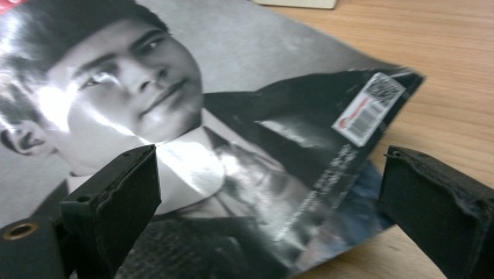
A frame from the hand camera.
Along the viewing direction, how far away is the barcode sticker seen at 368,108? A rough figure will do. Roughly 11cm.
